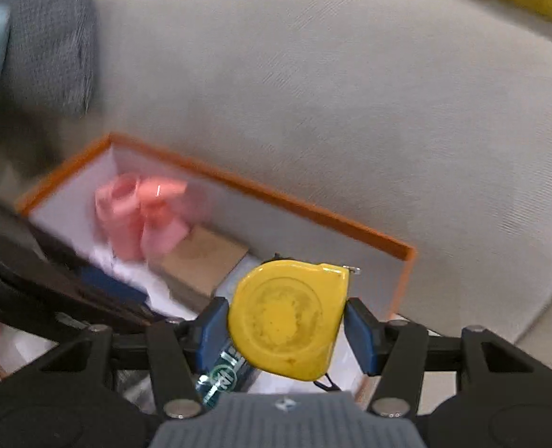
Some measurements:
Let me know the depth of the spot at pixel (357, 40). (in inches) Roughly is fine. 9
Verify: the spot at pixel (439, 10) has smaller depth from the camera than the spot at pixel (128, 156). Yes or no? yes
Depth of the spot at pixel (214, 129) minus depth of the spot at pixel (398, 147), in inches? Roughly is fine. 2
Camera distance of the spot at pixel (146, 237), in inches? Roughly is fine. 11
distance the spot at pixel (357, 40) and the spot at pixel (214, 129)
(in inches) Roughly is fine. 6
